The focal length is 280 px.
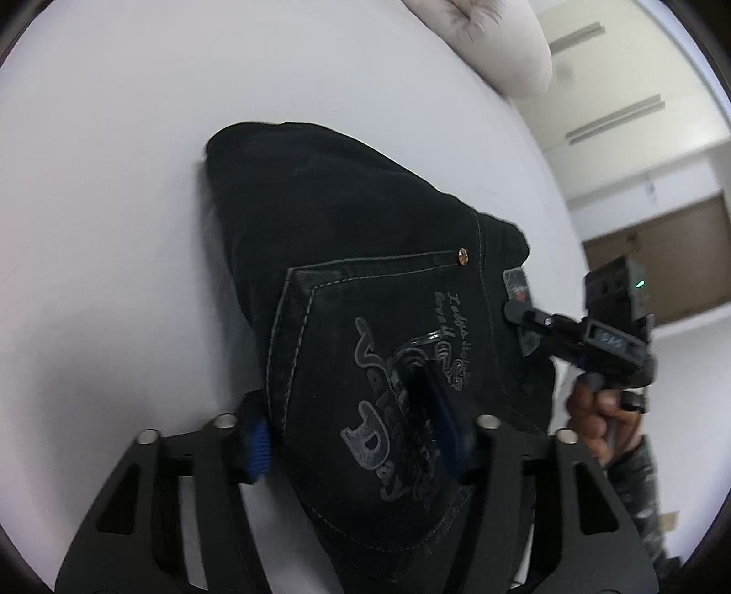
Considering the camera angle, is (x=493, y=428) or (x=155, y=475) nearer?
(x=155, y=475)

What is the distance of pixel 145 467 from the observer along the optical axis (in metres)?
0.050

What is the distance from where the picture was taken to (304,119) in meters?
0.150

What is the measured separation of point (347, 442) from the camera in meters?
0.089

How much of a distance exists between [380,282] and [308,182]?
5.3cm

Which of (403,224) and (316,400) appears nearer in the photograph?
(316,400)

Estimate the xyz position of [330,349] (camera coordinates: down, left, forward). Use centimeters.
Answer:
(1.7, 1.0, 9.4)

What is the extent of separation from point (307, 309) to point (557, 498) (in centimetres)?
9.8

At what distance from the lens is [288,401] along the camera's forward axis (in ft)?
0.281

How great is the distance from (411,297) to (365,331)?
1.34 inches

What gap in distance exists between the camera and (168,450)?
0.199 ft

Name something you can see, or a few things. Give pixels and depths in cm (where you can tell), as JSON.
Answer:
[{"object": "pale duvet", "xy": [502, 41]}, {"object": "white bed", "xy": [114, 182]}, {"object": "black pants", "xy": [365, 228], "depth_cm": 12.0}, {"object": "brown door", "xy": [662, 255]}]

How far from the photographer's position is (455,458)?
0.068 metres

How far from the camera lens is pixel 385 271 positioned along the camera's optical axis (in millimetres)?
120

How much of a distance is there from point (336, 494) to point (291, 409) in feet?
0.118

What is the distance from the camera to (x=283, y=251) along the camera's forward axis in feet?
0.321

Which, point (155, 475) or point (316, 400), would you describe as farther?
point (316, 400)

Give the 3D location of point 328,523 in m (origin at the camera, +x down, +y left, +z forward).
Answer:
(0.082, 0.011, 0.079)
